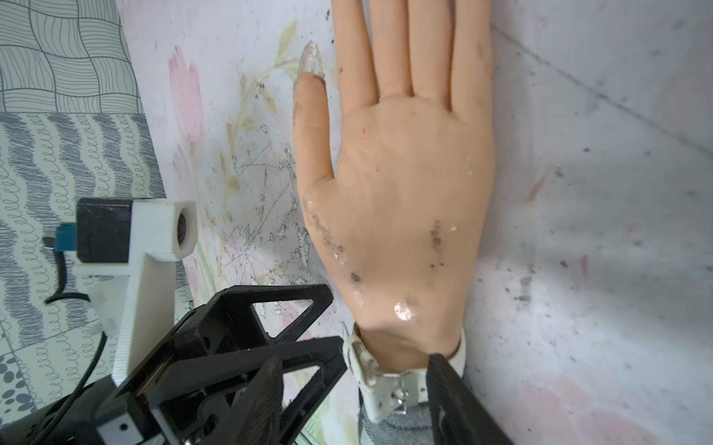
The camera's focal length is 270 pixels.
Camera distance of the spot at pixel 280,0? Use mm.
I'd estimate 178 mm.
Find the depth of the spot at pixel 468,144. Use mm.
I'd estimate 99 mm.
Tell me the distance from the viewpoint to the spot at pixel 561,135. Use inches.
Roughly 3.8 in.
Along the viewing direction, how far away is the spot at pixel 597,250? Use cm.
Its depth is about 9.9 cm.
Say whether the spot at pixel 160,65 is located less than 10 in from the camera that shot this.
no
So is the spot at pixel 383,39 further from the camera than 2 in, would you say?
yes
